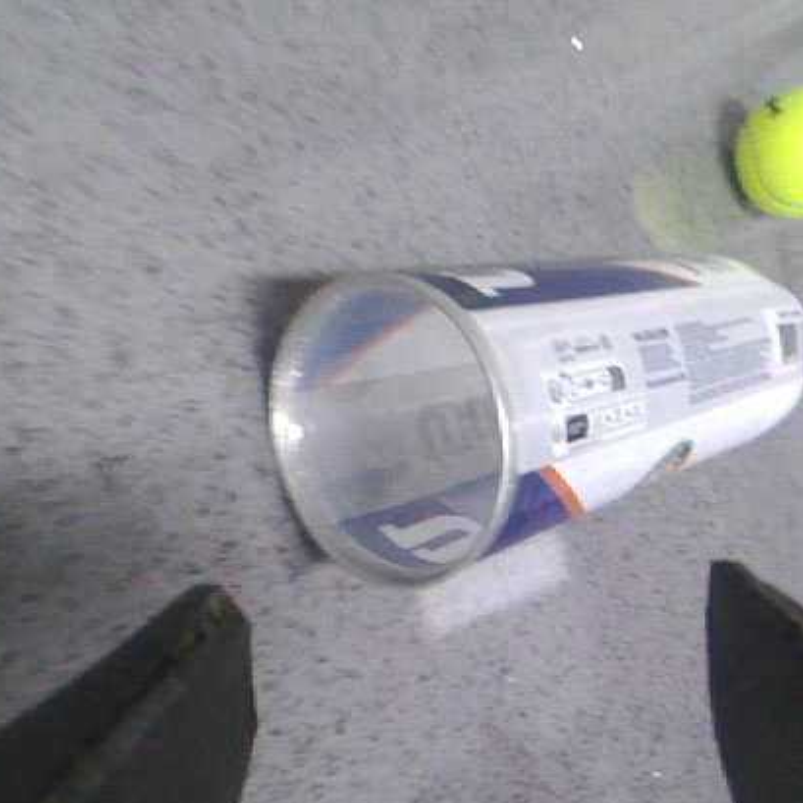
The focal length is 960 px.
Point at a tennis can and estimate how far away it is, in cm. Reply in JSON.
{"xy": [619, 372], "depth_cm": 23.5}
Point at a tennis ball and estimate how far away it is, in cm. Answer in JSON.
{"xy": [802, 146], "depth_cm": 47.8}
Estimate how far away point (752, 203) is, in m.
0.520
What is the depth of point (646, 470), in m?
0.257
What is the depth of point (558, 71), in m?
0.384
